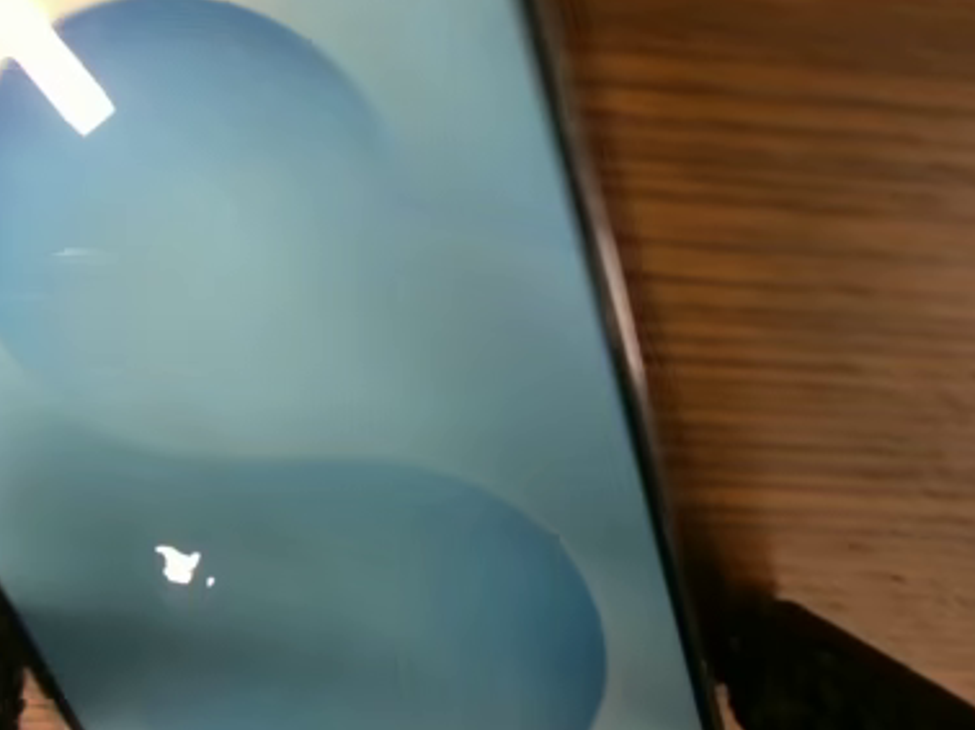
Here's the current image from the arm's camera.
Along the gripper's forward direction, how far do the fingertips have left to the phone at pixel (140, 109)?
The phone at pixel (140, 109) is 0.6 cm ahead.
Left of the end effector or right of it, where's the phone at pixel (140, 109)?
The phone at pixel (140, 109)? left.
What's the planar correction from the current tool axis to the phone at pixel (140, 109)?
Move 2.2 cm to the left and 5.8 cm up.
